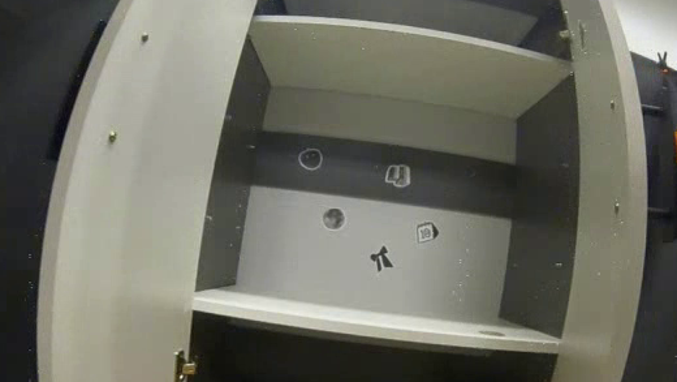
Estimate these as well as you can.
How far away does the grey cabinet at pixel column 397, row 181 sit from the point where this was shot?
about 0.725 meters
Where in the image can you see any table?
no table in this image
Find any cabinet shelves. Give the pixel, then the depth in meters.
column 386, row 323, 0.441 meters
